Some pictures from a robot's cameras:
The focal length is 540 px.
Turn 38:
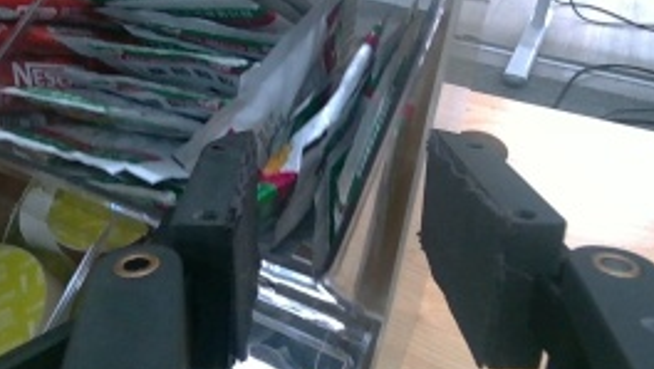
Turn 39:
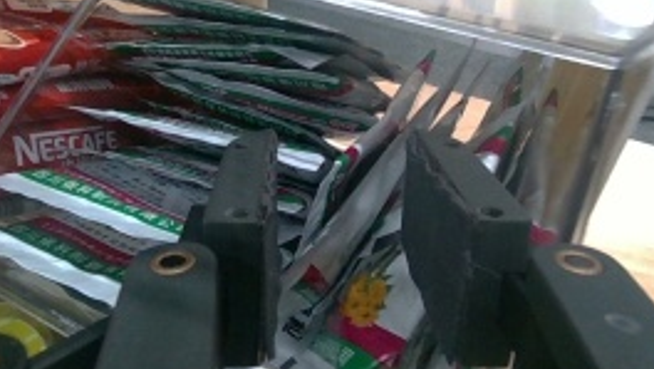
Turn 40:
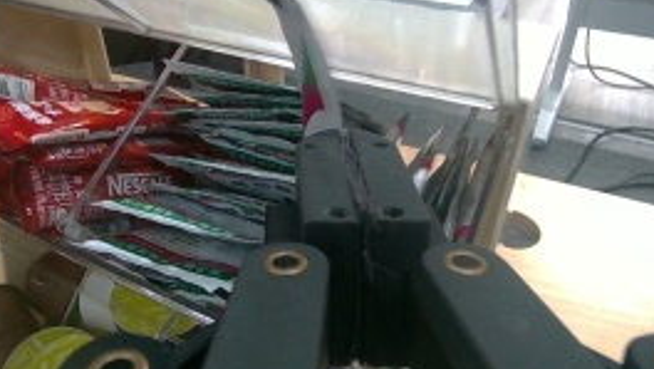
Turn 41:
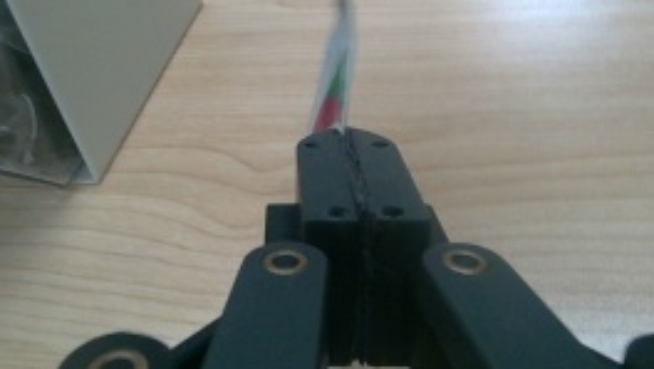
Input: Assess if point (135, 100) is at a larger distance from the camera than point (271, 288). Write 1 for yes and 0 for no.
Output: 1
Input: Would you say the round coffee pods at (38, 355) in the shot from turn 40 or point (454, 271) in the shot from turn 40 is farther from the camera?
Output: the round coffee pods at (38, 355) in the shot from turn 40
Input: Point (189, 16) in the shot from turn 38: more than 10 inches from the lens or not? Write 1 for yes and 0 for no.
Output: 0
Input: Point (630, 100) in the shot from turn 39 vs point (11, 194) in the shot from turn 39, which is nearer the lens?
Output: point (630, 100) in the shot from turn 39
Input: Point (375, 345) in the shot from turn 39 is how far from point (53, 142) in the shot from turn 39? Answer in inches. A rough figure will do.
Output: around 4 inches
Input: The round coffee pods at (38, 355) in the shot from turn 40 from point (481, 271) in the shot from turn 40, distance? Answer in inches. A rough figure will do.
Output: around 11 inches
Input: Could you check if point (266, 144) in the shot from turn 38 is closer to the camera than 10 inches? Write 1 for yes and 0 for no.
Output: 1
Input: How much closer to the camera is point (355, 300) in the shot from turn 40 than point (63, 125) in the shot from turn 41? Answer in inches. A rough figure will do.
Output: 5 inches
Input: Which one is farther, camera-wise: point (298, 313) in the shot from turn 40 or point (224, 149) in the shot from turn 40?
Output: point (224, 149) in the shot from turn 40
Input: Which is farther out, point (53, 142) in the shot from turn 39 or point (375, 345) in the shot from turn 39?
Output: point (53, 142) in the shot from turn 39
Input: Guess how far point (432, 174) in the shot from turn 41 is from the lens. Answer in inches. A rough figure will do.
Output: around 7 inches
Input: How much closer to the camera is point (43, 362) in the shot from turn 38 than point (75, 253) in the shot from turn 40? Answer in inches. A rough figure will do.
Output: 5 inches
